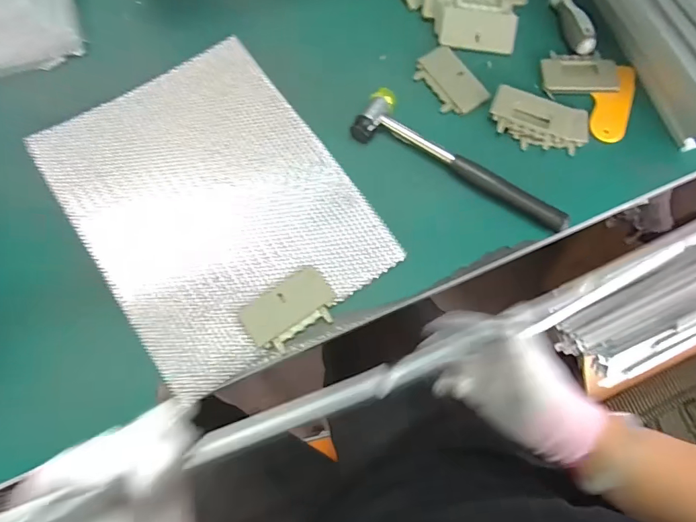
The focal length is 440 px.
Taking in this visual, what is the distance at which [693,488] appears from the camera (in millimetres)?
307

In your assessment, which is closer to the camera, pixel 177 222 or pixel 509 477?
pixel 509 477

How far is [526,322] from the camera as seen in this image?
1.148 feet

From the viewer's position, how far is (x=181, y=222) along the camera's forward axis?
448mm

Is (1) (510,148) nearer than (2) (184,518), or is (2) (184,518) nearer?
(2) (184,518)

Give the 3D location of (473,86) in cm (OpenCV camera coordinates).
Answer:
(14.2, -19.5, 49.0)

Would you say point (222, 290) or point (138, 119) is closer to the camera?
point (222, 290)

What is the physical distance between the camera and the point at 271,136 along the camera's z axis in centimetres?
47.7

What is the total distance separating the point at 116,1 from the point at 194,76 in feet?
0.507

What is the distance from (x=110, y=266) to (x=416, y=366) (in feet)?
0.996

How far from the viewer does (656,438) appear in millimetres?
343

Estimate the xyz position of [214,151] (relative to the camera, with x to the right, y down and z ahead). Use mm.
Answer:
(-139, -114, 471)

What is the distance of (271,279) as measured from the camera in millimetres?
431

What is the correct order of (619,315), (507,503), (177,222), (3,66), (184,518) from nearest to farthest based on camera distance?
(184,518) < (507,503) < (177,222) < (3,66) < (619,315)

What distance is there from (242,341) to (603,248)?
2.909 feet

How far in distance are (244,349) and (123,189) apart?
0.205 metres

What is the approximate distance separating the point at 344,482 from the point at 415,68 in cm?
49.7

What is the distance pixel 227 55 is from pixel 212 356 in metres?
0.337

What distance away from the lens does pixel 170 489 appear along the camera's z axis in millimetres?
279

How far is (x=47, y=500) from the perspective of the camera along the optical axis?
0.223 m

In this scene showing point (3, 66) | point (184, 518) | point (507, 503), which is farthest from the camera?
point (3, 66)

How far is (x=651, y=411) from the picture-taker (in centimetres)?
79.8

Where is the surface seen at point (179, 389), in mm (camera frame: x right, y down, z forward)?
(-152, 117, 398)
